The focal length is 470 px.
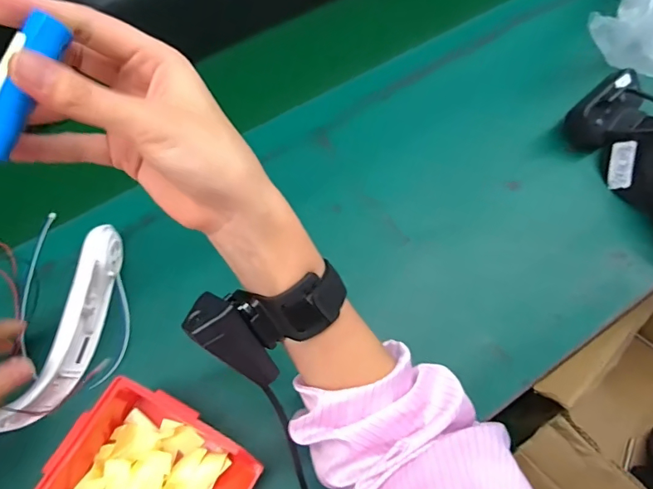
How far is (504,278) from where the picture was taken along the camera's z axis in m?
0.524

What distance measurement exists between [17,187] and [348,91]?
0.551m

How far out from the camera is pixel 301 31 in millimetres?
703

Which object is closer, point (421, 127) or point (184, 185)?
point (184, 185)

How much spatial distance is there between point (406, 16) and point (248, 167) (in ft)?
2.025

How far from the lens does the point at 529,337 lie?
0.489 meters

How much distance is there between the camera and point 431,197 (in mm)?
568

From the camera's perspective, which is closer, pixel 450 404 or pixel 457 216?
pixel 450 404

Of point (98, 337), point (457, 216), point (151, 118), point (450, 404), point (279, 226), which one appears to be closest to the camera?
point (151, 118)

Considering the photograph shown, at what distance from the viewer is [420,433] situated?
0.316 meters

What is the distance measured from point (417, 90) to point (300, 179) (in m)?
0.199

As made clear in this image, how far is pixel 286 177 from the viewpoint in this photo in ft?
1.736

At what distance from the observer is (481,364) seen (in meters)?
0.479

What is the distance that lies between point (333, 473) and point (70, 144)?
0.886 ft

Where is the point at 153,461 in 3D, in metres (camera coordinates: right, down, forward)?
(-0.141, 0.176, 0.367)

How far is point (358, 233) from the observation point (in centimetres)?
53.9

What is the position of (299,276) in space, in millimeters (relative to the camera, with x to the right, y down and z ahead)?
(-17, 19, 278)

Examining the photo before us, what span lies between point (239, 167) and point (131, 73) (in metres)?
0.075

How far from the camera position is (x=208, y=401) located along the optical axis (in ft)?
1.372

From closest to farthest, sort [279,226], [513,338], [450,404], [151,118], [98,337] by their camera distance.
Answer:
[151,118] < [279,226] < [450,404] < [98,337] < [513,338]

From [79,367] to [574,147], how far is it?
59.5 centimetres

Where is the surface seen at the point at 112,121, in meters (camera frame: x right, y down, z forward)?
(-0.100, -0.057, 0.213)

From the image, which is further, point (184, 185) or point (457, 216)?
point (457, 216)
